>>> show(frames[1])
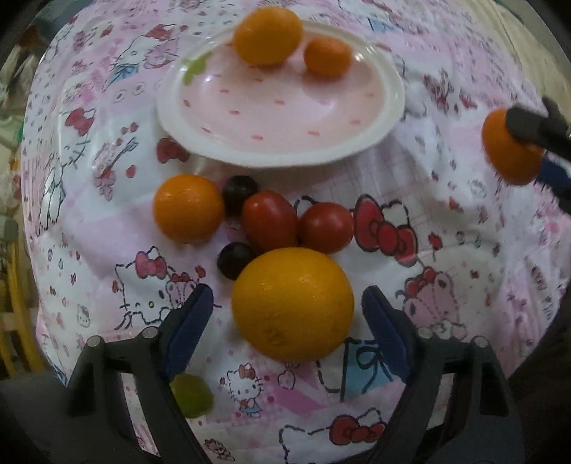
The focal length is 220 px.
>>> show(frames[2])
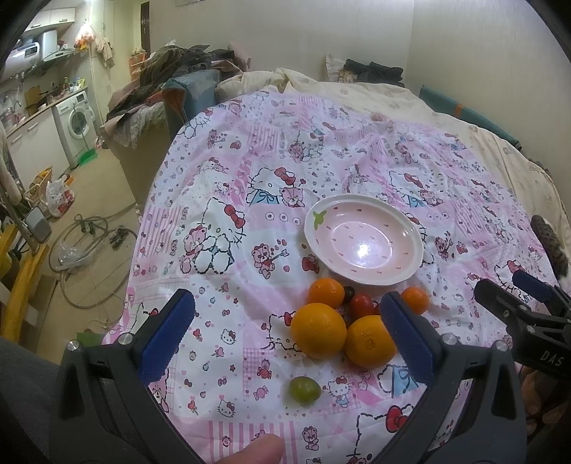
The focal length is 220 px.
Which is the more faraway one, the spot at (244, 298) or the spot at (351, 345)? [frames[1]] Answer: spot at (351, 345)
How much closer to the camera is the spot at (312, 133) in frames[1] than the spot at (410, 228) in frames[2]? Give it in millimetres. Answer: 198
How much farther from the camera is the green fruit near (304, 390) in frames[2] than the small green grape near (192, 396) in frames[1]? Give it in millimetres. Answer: 74
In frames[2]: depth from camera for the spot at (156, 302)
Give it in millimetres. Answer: 234
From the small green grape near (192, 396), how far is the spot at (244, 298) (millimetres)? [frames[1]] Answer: 77
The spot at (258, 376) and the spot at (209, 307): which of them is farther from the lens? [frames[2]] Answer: spot at (209, 307)
